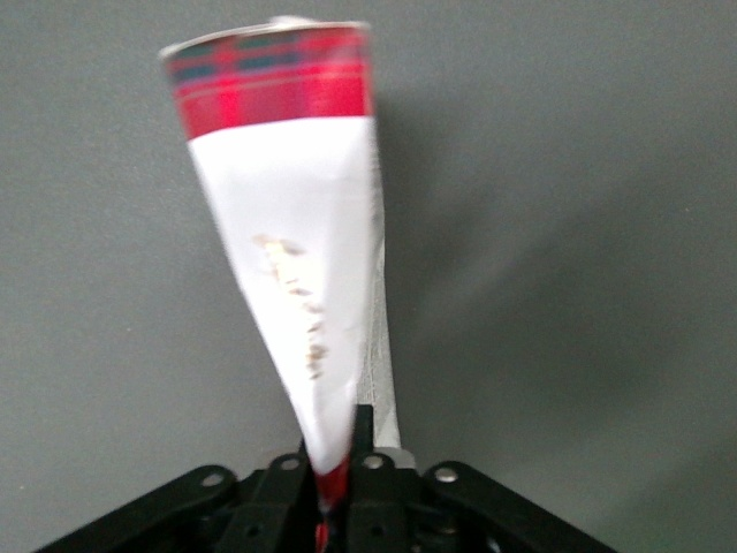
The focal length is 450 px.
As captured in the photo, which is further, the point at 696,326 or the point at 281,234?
the point at 696,326

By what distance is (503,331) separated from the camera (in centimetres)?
21.1

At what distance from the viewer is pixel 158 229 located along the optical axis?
0.20 metres

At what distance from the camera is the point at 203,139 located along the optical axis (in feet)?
0.35

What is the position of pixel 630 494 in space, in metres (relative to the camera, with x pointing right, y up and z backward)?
(0.138, -0.113, -0.236)

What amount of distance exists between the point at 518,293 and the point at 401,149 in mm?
85

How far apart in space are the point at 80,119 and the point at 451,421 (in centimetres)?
21.4

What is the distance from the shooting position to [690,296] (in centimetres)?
20.9

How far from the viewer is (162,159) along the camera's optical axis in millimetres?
188

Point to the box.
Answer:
(301, 265)

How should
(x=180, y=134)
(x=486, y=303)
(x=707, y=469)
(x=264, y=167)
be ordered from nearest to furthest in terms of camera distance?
(x=264, y=167), (x=180, y=134), (x=486, y=303), (x=707, y=469)

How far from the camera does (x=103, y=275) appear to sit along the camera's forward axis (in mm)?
200

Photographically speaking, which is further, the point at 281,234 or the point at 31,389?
the point at 31,389

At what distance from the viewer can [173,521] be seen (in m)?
0.10

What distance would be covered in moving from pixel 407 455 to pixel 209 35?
173 mm

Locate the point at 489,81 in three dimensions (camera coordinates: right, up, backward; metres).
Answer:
(0.049, 0.083, -0.184)

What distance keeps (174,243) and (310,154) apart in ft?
0.38

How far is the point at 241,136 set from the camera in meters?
0.11
